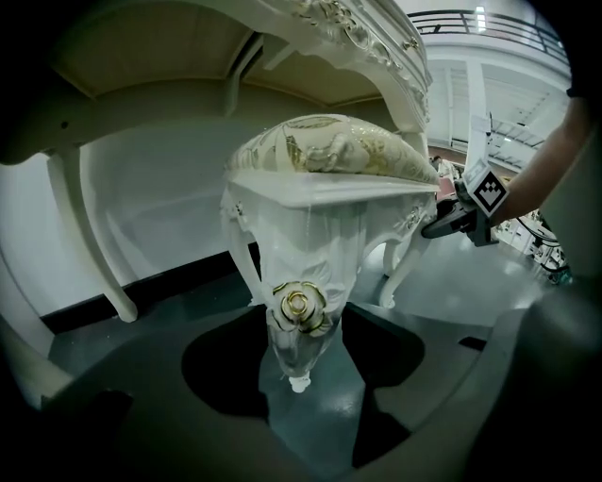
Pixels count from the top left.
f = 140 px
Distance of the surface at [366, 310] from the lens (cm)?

~6.9 cm

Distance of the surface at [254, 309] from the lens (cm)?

~7.7 cm

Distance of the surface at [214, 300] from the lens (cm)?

~38.0 cm

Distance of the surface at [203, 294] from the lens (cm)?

~39.3 cm

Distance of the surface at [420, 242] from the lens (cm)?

~25.6 cm

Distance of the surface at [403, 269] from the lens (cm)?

~30.9 cm

